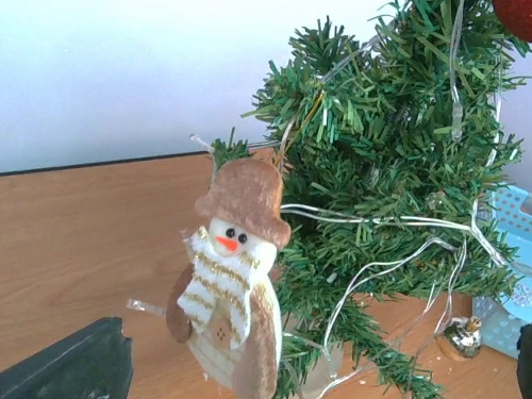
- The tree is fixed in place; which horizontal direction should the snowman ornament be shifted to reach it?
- Right
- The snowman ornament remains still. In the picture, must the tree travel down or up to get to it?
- Down
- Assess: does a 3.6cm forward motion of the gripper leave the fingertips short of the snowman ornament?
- Yes
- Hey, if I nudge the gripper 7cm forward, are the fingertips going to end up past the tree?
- No
